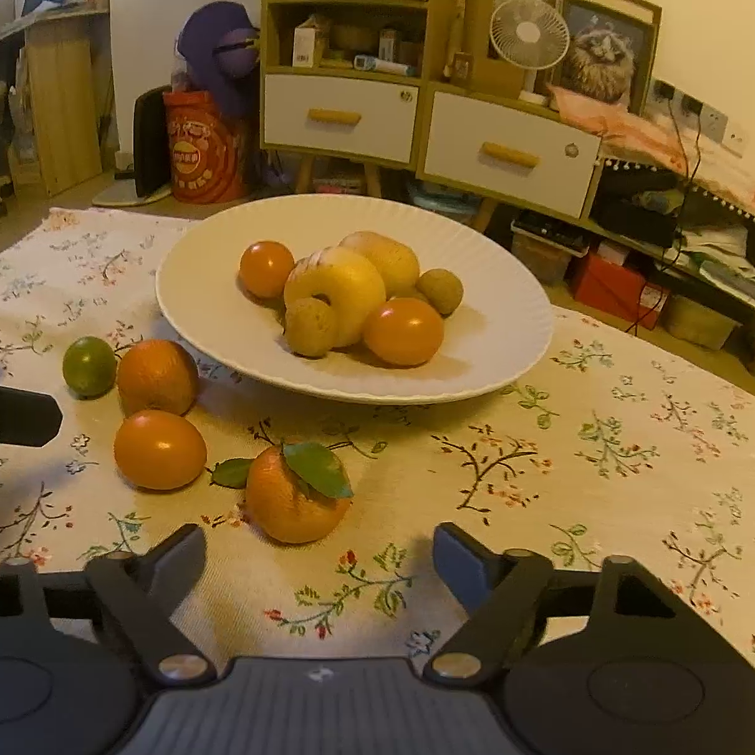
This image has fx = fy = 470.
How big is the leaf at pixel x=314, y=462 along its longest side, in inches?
I'd guess 1.1 inches.
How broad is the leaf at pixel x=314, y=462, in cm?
Something like 1.4 centimeters.
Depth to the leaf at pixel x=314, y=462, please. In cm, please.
It's 15.4 centimeters away.
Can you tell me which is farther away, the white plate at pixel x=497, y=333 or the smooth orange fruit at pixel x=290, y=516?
The white plate is further.
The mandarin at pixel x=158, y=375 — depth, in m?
The camera is 0.190 meters from the mandarin at pixel x=158, y=375.
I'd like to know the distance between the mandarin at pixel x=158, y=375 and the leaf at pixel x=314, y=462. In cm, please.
Close to 8.4 centimeters.
